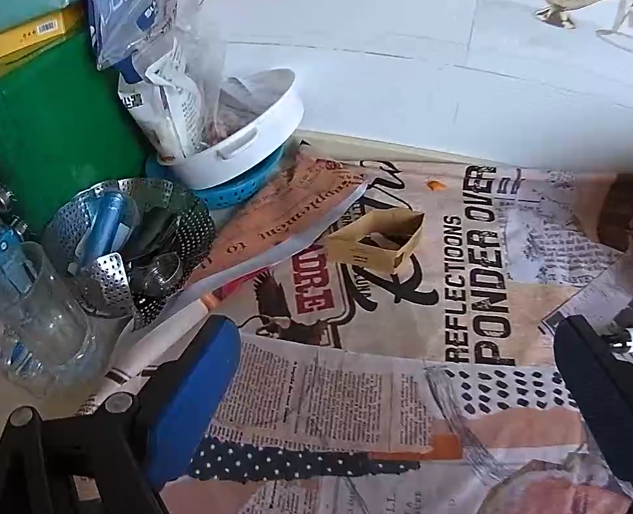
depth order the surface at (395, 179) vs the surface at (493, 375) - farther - the surface at (395, 179)
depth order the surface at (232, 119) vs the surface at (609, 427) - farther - the surface at (232, 119)
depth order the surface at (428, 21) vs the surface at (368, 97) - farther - the surface at (368, 97)
